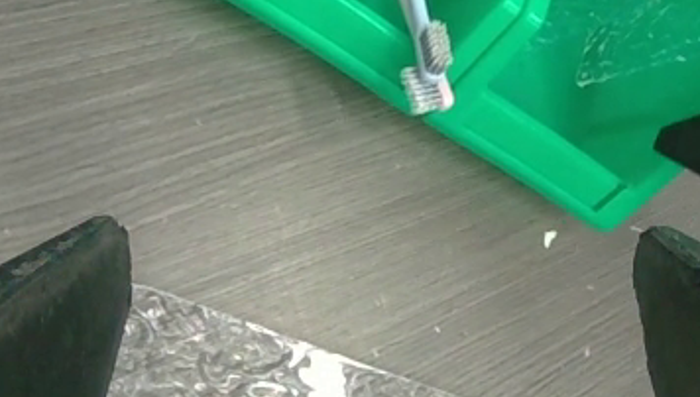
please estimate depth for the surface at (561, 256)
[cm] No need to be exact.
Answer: From the viewpoint of this photo, the surface at (561, 256) is 44 cm away.
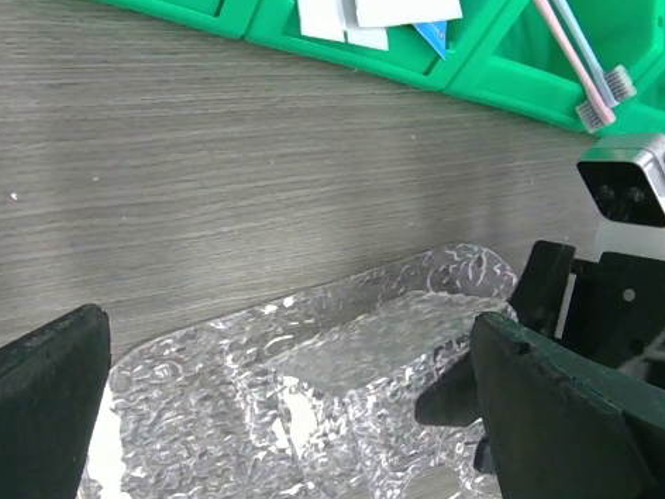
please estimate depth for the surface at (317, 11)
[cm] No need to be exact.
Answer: From the viewpoint of this photo, the surface at (317, 11) is 28 cm away.
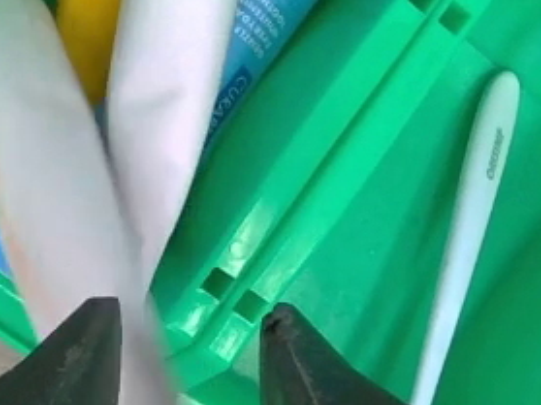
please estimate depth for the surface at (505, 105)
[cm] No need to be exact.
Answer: From the viewpoint of this photo, the surface at (505, 105) is 30 cm away.
